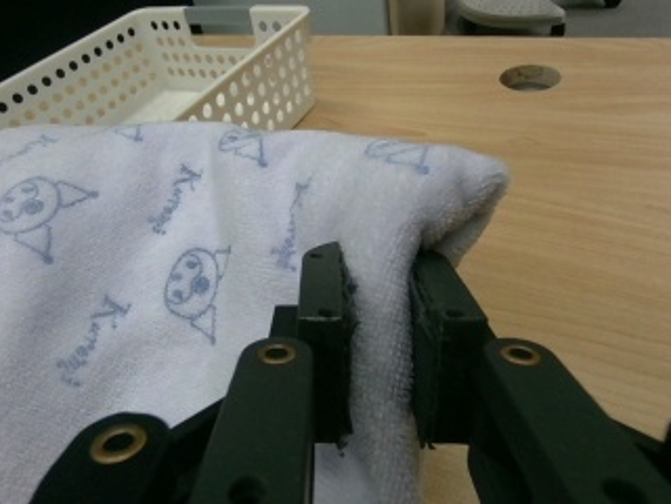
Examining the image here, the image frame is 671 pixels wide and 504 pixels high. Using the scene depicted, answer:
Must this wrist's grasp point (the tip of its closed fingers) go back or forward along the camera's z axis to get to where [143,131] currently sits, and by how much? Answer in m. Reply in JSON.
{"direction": "forward", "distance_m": 0.045}

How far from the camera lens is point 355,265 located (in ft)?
0.308

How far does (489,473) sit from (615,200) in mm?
261

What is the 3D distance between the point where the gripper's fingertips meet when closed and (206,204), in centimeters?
5.3

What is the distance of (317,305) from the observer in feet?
0.255

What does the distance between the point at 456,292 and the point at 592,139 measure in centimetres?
30.0

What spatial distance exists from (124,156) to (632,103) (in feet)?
1.186

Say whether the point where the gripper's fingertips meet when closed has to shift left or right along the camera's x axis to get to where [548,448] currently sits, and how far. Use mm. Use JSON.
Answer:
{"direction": "right", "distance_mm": 16}

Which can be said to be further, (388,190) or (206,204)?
(206,204)

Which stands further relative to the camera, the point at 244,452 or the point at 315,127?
the point at 315,127

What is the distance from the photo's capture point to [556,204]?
28.2 cm

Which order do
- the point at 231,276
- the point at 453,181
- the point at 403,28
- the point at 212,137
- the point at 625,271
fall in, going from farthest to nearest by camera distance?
the point at 403,28 > the point at 625,271 > the point at 212,137 > the point at 231,276 > the point at 453,181

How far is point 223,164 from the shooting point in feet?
0.456

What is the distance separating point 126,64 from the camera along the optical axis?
0.450 m

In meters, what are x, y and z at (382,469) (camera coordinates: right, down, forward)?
(0.008, 0.038, 0.080)

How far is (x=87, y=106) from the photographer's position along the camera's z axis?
0.425 metres

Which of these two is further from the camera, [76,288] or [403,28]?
[403,28]

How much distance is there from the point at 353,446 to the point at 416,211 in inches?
1.83

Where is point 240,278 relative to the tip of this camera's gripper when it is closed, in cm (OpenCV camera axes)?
(-3.1, 0.0, 0.1)

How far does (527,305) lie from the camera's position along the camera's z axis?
0.235 meters

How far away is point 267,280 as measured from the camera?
11.0 centimetres

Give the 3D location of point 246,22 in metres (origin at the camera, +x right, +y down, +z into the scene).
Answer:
(-0.079, -0.203, 0.401)

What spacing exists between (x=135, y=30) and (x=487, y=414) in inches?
20.86

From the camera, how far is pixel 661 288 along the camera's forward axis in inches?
9.00

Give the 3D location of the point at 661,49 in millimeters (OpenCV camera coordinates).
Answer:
(280, -174, 392)

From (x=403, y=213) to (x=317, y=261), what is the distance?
0.020 meters

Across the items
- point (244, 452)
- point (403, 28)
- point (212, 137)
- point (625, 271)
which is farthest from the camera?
point (403, 28)
